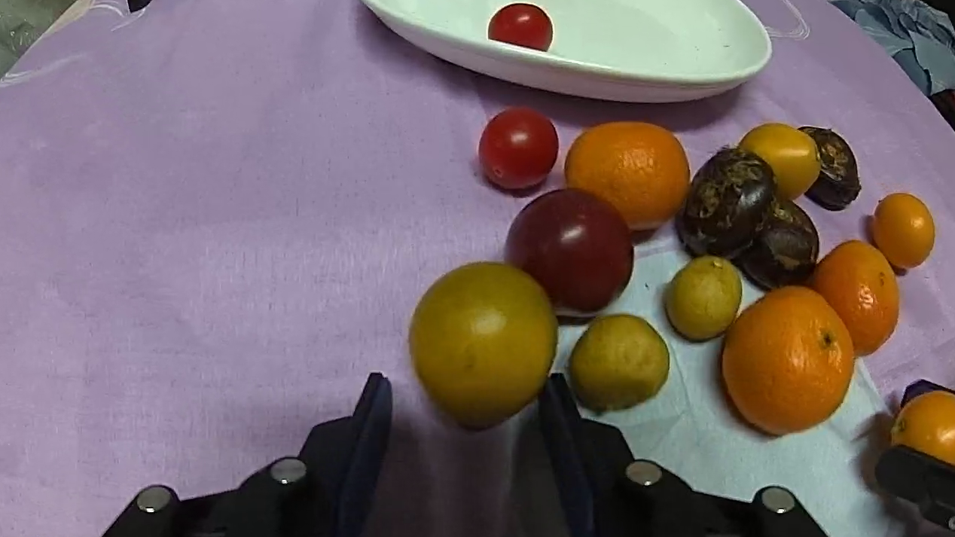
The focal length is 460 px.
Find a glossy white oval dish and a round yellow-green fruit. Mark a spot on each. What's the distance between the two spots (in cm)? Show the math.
Glossy white oval dish: pixel (652, 38), depth ≈ 24.5 cm
Round yellow-green fruit: pixel (483, 343), depth ≈ 10.2 cm
Difference in the image plane ≈ 19.5 cm
Depth difference = 24.5 - 10.2 = 14.3 cm
Distance = sqrt(difference in the image plane^2 + depth difference^2) = sqrt(19.5^2 + 14.3^2) = 24.2 cm
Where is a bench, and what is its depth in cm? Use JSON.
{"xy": [163, 241], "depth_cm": 15.0}
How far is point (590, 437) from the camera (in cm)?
9.1
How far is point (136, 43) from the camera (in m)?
0.235
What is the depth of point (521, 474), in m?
0.115
